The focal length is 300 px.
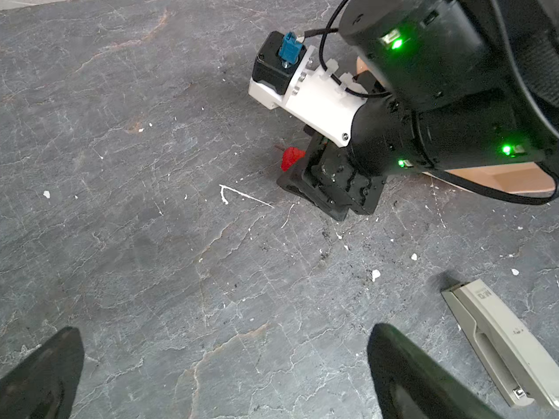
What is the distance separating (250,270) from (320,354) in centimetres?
9.9

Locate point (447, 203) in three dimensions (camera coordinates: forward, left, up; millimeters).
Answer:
(407, -199, 10)

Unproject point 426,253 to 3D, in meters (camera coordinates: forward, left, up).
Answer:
(0.376, -0.159, -0.044)

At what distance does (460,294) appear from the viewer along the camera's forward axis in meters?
0.344

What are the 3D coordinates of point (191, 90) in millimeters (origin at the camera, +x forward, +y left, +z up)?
(394, 126, 160)

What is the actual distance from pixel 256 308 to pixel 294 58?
0.736ft

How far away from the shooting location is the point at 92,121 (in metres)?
0.346

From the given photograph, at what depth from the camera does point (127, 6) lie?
0.431m

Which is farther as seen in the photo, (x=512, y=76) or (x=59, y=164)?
(x=59, y=164)

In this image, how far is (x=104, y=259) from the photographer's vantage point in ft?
0.965

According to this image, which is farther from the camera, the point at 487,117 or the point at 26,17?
the point at 26,17

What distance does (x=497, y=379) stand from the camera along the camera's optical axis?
33.8 cm

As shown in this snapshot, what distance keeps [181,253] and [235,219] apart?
0.070m

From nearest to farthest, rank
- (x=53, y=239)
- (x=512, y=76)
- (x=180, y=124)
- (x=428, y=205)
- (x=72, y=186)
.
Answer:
1. (x=512, y=76)
2. (x=53, y=239)
3. (x=72, y=186)
4. (x=180, y=124)
5. (x=428, y=205)

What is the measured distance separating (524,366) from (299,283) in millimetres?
195

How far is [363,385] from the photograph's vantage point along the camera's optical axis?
0.313m

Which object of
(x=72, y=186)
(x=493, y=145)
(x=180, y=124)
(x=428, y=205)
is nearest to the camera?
(x=493, y=145)

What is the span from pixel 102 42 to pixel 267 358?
0.463 metres

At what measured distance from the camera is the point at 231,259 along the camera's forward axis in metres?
0.324

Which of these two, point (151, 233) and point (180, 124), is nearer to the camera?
point (151, 233)

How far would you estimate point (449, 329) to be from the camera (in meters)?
0.351

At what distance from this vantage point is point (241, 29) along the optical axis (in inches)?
18.02

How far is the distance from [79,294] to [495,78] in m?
0.359
